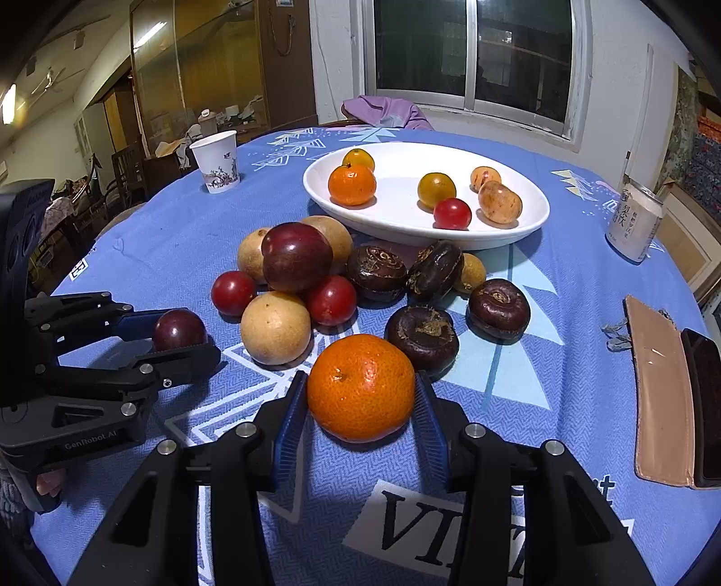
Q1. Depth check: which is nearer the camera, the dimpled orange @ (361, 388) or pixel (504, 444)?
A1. pixel (504, 444)

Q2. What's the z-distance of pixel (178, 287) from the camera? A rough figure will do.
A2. 20 cm

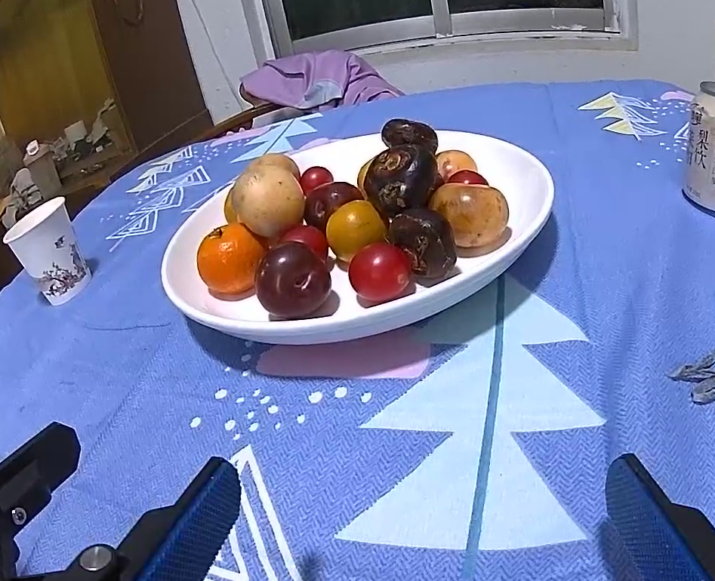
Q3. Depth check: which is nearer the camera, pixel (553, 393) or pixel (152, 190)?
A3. pixel (553, 393)

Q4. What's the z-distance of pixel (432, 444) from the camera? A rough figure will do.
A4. 18 cm

